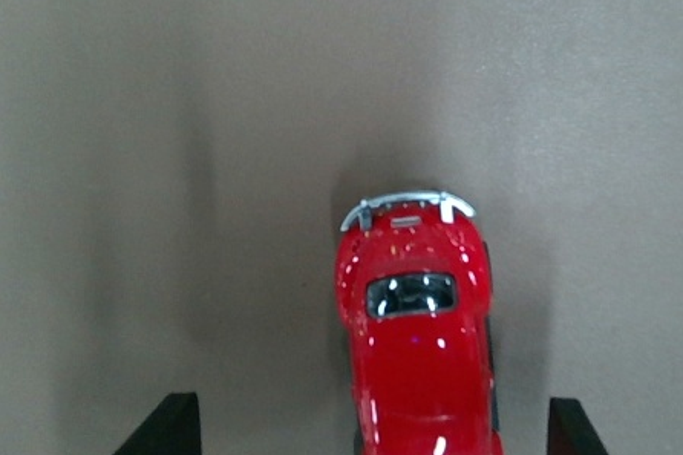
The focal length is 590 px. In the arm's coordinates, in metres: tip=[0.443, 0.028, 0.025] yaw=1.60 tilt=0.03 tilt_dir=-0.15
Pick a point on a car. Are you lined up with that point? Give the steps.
Car: pixel (412, 285)
Where the gripper would land: (379, 412)
Error right in the picture: about 0.010 m
Error up in the picture: about 0.036 m
Picture right, in the arm's axes = (cos(yaw), sin(yaw)) = (cos(1.60), sin(1.60)) = (-0.029, 1.000)
Picture up, in the arm's axes = (-sin(yaw), cos(yaw)) = (-1.000, -0.029)
Move = error right * picture right + error up * picture up = 0.010 * (-0.029, 1.000) + 0.036 * (-1.000, -0.029) = (-0.036, 0.009) m
Goal = tip + move = (0.443, 0.028) + (-0.036, 0.009) = (0.407, 0.037) m
Length of the move = sqrt((-0.036)^2 + 0.009^2) = 0.037 m
Lined up (within 0.02 m)? 0.037 >= 0.02, so no
